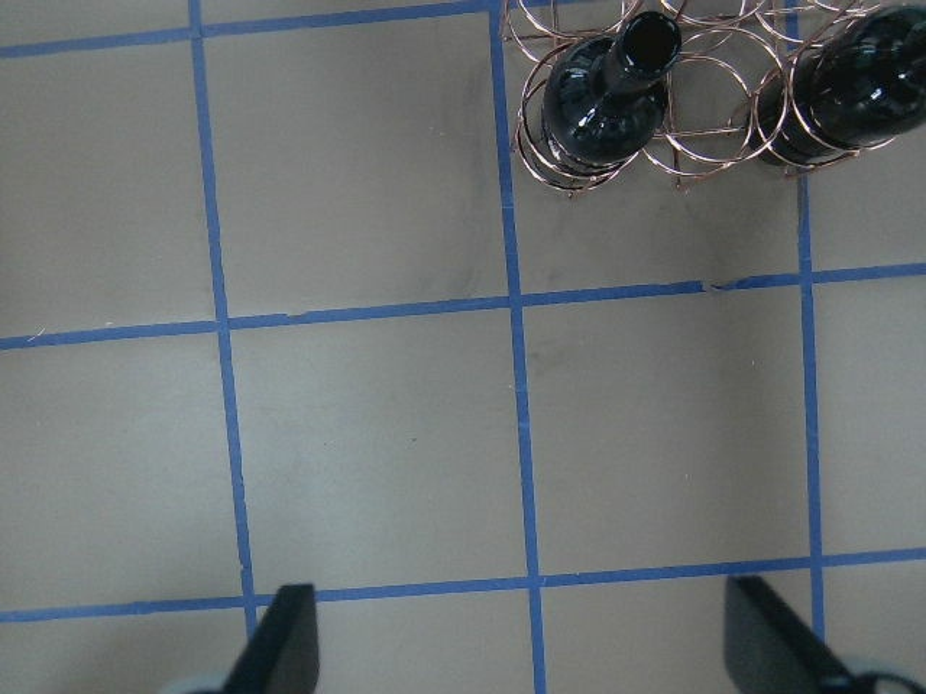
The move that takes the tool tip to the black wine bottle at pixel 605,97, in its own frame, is 2.4 inches to the right, 6.8 inches up and 8.2 inches forward.
